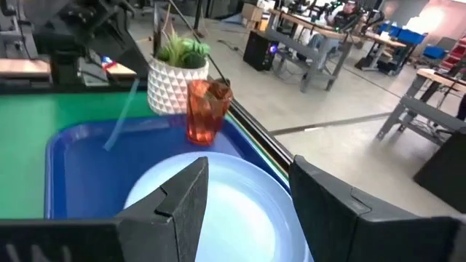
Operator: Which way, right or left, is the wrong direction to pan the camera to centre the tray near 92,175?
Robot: Right
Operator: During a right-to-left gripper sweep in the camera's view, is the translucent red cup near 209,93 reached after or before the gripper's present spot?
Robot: After
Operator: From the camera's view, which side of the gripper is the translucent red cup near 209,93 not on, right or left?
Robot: Right
